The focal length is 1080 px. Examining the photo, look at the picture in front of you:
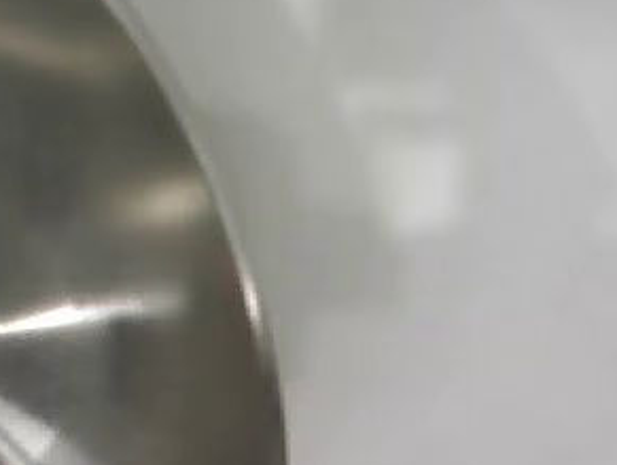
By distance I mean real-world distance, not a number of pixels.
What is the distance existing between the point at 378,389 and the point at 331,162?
55 millimetres

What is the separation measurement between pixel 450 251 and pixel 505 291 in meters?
0.015

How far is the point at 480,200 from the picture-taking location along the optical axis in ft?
0.814

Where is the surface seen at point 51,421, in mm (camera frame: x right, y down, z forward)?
(-64, 47, 269)

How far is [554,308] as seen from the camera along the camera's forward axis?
24.6cm

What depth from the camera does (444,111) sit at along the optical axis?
0.814 ft

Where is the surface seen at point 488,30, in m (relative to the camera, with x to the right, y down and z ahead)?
(0.040, -0.044, 0.244)

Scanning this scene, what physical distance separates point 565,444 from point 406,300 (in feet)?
0.160

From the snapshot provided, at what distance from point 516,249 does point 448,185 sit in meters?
0.021

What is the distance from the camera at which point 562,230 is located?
0.801 feet

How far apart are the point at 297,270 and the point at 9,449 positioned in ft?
0.286

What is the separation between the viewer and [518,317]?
249 millimetres

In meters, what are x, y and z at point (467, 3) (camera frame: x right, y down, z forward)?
(0.035, -0.051, 0.245)

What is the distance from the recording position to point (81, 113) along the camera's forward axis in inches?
10.02

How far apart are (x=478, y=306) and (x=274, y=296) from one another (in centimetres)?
4.9

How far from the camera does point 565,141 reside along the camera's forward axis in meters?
0.242

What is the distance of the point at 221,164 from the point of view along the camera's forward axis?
261 millimetres

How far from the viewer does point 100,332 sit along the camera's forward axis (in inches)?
10.39
